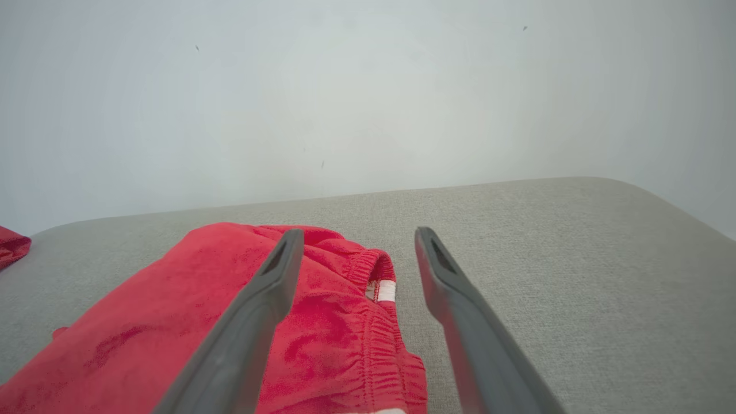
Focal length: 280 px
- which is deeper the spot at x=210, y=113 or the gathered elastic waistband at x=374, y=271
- Farther: the spot at x=210, y=113
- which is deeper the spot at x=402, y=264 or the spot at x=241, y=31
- Farther: the spot at x=241, y=31
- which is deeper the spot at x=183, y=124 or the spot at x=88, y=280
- Farther: the spot at x=183, y=124
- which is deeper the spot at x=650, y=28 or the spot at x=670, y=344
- Farther: the spot at x=650, y=28
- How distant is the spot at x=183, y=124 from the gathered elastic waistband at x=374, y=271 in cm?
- It's about 56 cm.
